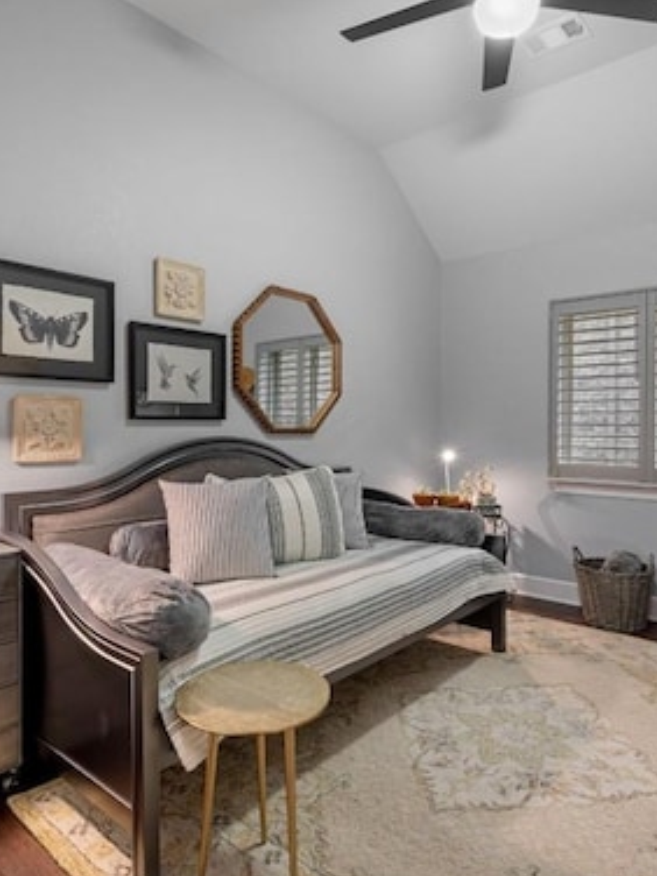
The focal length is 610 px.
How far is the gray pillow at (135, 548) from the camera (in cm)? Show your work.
Edges: (108, 545), (168, 545)
True span ≈ 25.6 cm
Span in pixels = 168 - 108 = 60 px
Distance from the camera = focal length · true span / span in pixels = 610 · 25.6 / 60 = 260.3 cm
